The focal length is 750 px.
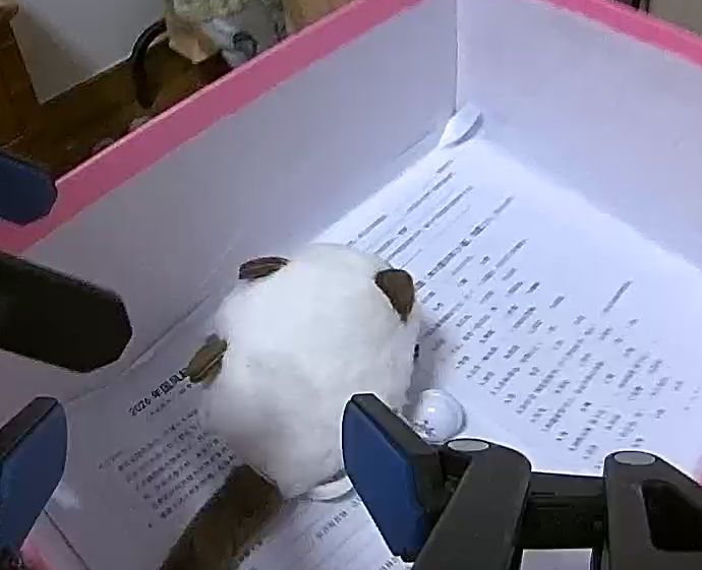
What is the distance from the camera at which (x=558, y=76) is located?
1.094ft

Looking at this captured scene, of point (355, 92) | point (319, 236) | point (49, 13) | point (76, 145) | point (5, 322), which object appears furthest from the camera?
point (76, 145)

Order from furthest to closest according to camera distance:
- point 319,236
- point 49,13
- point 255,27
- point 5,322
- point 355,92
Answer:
point 49,13 > point 255,27 > point 319,236 > point 355,92 > point 5,322

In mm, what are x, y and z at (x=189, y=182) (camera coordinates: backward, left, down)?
(-283, 61, -39)

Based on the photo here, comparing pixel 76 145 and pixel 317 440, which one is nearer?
pixel 317 440

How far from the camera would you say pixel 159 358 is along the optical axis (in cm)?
32.1

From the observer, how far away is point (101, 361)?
15.0 centimetres

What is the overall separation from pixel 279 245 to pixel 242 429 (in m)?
0.12

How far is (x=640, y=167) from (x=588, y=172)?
3.2 centimetres

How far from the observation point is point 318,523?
0.27 metres

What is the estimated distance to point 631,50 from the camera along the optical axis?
29.4cm

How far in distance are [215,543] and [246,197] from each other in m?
0.14

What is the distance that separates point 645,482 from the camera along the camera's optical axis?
9.0cm

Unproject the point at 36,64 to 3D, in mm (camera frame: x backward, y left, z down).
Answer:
(-1434, 644, -461)

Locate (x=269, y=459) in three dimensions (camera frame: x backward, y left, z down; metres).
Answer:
(-0.252, 0.026, 0.059)

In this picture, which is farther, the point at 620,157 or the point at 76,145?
the point at 76,145

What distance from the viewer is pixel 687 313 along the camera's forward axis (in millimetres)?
322

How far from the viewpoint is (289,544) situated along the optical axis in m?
0.27

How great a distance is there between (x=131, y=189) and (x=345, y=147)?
0.11 m

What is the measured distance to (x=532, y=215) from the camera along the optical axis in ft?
1.20

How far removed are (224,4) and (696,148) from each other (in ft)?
2.71

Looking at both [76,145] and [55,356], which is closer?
[55,356]

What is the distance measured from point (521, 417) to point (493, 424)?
1.2 cm
